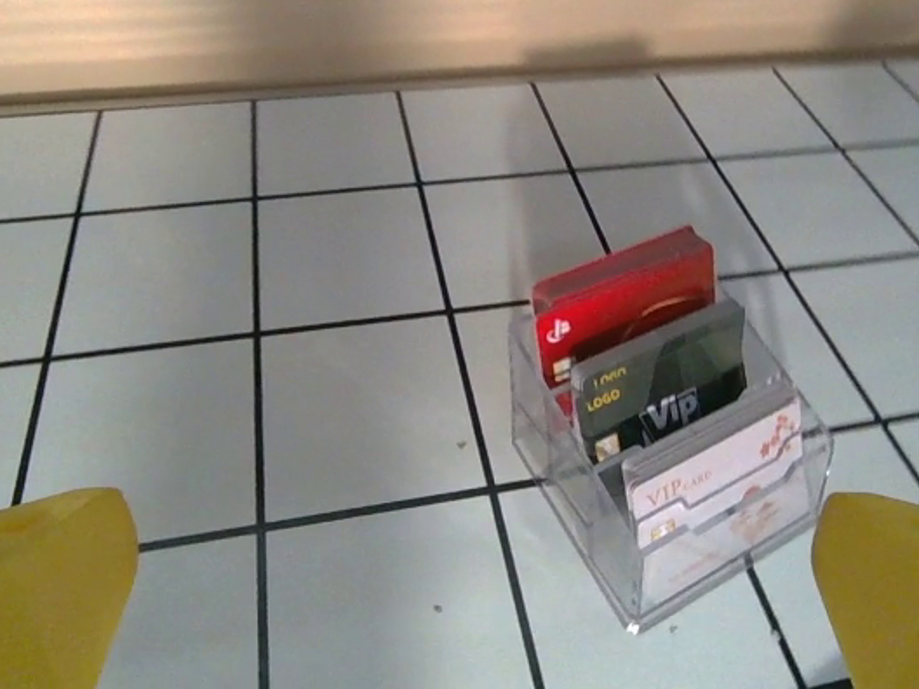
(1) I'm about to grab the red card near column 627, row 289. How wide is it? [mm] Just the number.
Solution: 38
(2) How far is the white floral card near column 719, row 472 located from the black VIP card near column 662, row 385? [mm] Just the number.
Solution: 40
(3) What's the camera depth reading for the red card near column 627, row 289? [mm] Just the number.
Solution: 284
